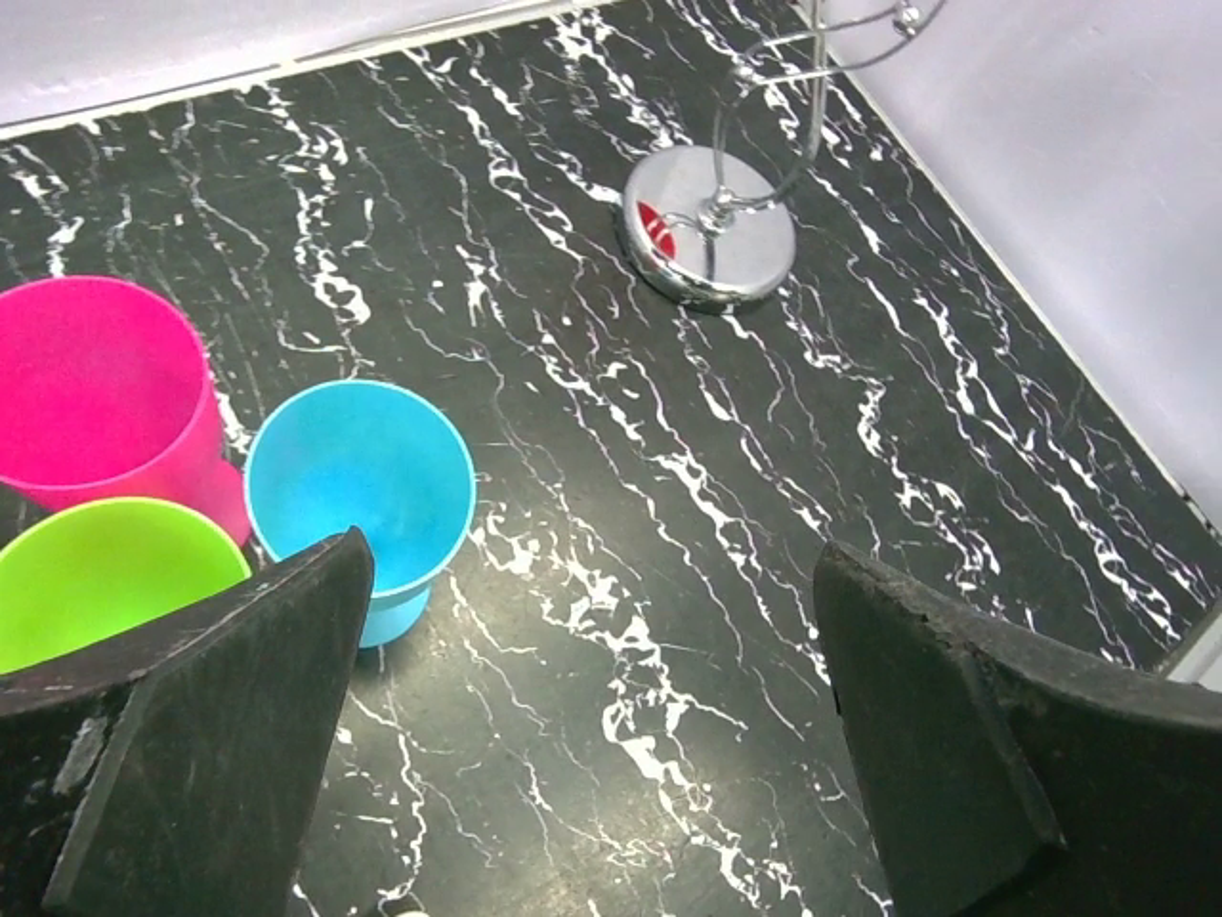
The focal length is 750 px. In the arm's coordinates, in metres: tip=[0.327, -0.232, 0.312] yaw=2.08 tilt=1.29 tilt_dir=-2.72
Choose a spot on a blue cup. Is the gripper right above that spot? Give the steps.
Blue cup: at (358, 453)
Spot straight below the gripper: (432, 702)
Offset right in the picture ≈ -0.053 m
Offset up in the picture ≈ 0.092 m
Picture right, in the arm's axes = (cos(yaw), sin(yaw)) = (cos(2.08), sin(2.08)) = (-0.487, 0.873)
Picture up, in the arm's axes = (-sin(yaw), cos(yaw)) = (-0.873, -0.487)
Move = offset right × picture right + offset up × picture up = -0.053 × (-0.487, 0.873) + 0.092 × (-0.873, -0.487) = (-0.055, -0.091) m
New position = tip + move = (0.327, -0.232) + (-0.055, -0.091) = (0.272, -0.323) m
Length of the move = √((-0.055)² + (-0.091)²) = 0.106 m
Lined up (within 0.02 m)? 0.106 ≥ 0.02, so no
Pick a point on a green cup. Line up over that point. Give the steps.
Green cup: at (100, 568)
Spot straight below the gripper: (432, 702)
Offset right in the picture ≈ -0.133 m
Offset up in the picture ≈ 0.026 m
Picture right, in the arm's axes = (cos(yaw), sin(yaw)) = (cos(2.08), sin(2.08)) = (-0.487, 0.873)
Picture up, in the arm's axes = (-sin(yaw), cos(yaw)) = (-0.873, -0.487)
Move = offset right × picture right + offset up × picture up = -0.133 × (-0.487, 0.873) + 0.026 × (-0.873, -0.487) = (0.042, -0.129) m
New position = tip + move = (0.327, -0.232) + (0.042, -0.129) = (0.369, -0.361) m
Length of the move = √(0.042² + (-0.129)²) = 0.136 m
Lined up before moving (within 0.02 m)? 0.136 ≥ 0.02, so no
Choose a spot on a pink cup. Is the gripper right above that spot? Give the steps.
Pink cup: at (107, 396)
Spot straight below the gripper: (432, 702)
Offset right in the picture ≈ -0.162 m
Offset up in the picture ≈ 0.113 m
Picture right, in the arm's axes = (cos(yaw), sin(yaw)) = (cos(2.08), sin(2.08)) = (-0.487, 0.873)
Picture up, in the arm's axes = (-sin(yaw), cos(yaw)) = (-0.873, -0.487)
Move = offset right × picture right + offset up × picture up = -0.162 × (-0.487, 0.873) + 0.113 × (-0.873, -0.487) = (-0.020, -0.196) m
New position = tip + move = (0.327, -0.232) + (-0.020, -0.196) = (0.307, -0.428) m
Length of the move = √((-0.020)² + (-0.196)²) = 0.197 m
Lined up (within 0.02 m)? 0.197 ≥ 0.02, so no
